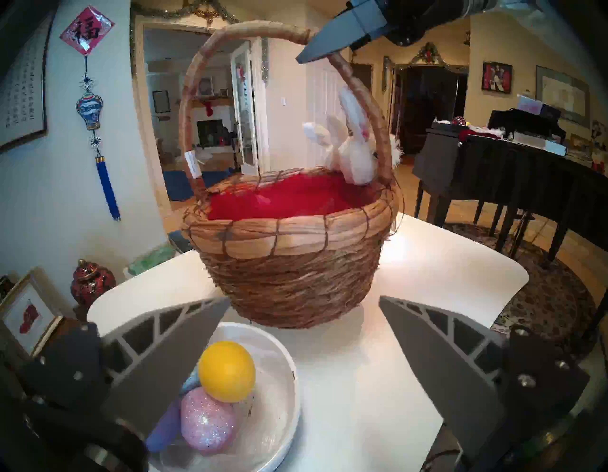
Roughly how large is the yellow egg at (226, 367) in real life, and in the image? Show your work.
True size ≈ 4.3 cm
Opposite edges: (226, 341), (226, 402)
Size in pixels = 402 − 341 = 61 px
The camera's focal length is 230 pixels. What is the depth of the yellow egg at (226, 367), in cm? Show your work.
Distance from the camera = focal length × true size ÷ size in pixels = 230 × 4.3 ÷ 61 = 16.2 cm
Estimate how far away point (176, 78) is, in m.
4.146
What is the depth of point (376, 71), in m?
3.982
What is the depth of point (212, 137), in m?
4.986
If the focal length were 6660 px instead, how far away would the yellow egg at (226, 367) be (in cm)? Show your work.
Distance from the camera = focal length × true size ÷ size in pixels = 6660 × 4.3 ÷ 61 = 469.5 cm
